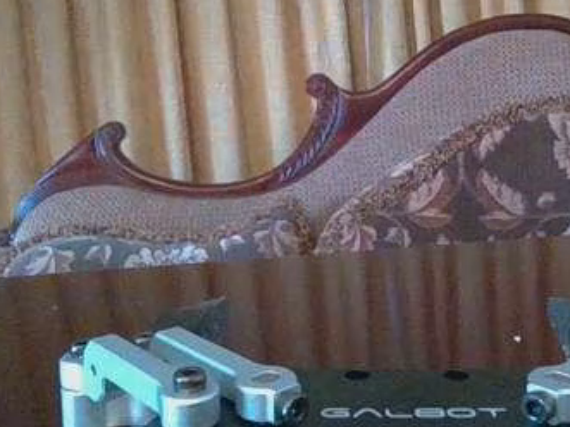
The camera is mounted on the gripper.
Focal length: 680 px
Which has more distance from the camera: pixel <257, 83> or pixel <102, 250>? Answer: pixel <257, 83>
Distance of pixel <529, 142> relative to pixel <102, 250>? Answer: 0.98 m
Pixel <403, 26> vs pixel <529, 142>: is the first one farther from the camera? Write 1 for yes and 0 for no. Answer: 1
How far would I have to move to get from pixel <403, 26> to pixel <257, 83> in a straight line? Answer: 0.53 m
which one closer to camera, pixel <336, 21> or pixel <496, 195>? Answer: pixel <496, 195>
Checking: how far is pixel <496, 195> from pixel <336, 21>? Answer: 0.98 m
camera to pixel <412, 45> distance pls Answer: 2.17 m
